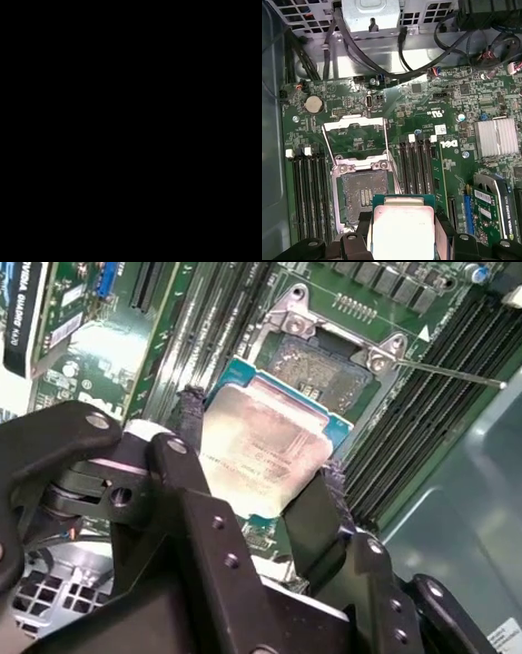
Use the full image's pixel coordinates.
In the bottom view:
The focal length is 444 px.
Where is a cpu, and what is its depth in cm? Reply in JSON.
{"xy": [254, 474], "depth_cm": 14.9}
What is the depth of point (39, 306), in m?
0.152
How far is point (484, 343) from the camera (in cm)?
21.2
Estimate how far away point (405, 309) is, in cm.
20.9
